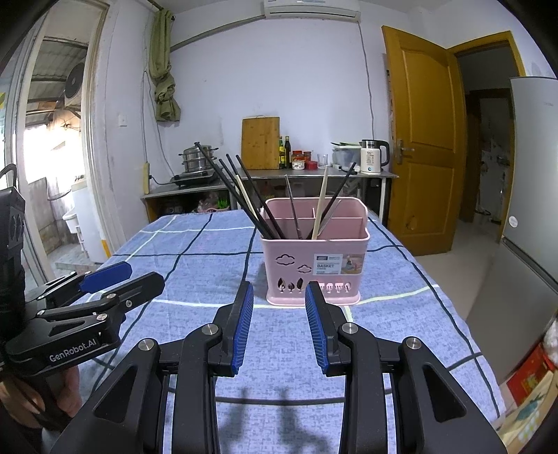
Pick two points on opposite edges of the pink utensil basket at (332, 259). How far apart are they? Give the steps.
Physical size: about 13.7 cm
Edge pixels: (263, 252), (366, 251)
Apparent size = sqrt((366 - 263)^2 + (252 - 251)^2) = 103 px
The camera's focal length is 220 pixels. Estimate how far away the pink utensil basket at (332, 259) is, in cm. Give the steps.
Depth = focal length * physical size / apparent size = 220 * 13.7 / 103 = 29.3 cm
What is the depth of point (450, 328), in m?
0.214
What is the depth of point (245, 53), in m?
1.328
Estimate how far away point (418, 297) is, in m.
0.284
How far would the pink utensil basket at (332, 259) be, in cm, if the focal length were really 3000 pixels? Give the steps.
Depth = focal length * physical size / apparent size = 3000 * 13.7 / 103 = 399.0 cm
